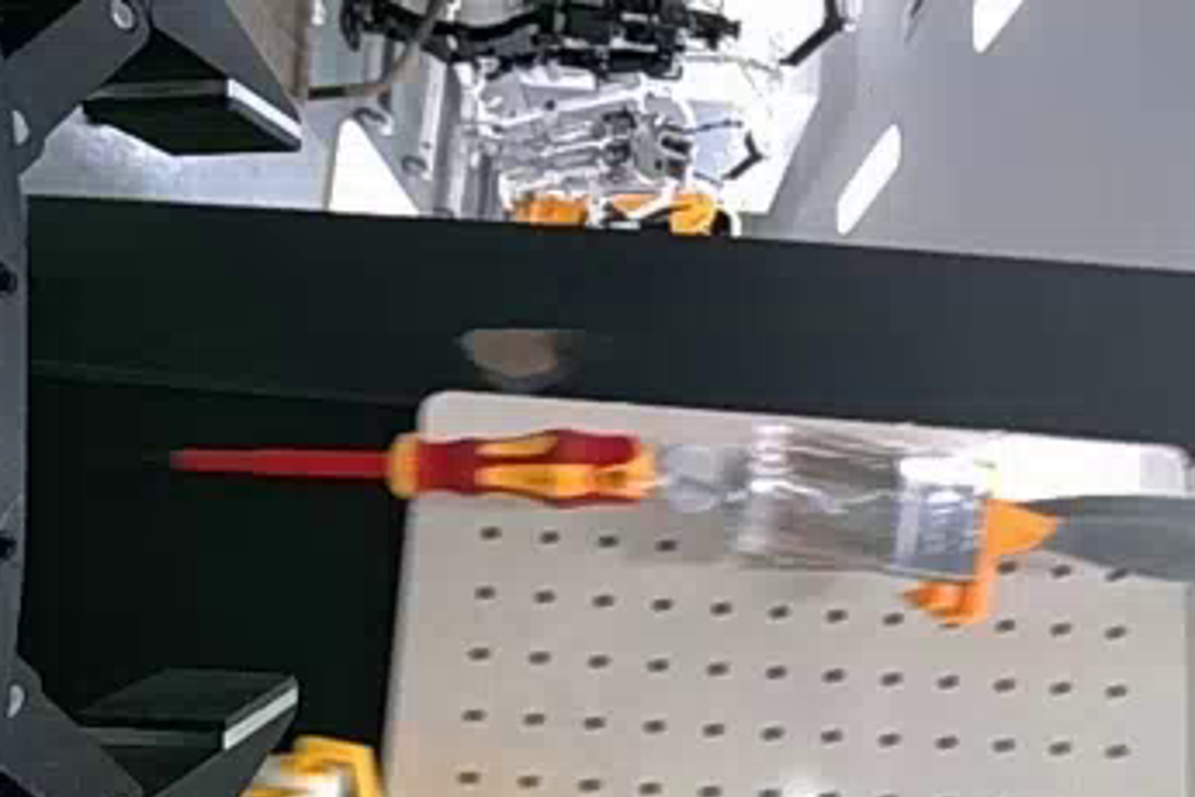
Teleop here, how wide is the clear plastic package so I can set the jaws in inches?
I'd estimate 2.0 in.
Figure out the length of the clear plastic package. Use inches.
5.6 in.
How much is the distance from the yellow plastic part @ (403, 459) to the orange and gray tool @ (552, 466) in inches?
It's about 2.3 in.
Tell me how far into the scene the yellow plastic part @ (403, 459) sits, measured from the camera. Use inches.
11.5 in, roughly.
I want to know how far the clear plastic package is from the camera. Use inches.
11.3 in, roughly.
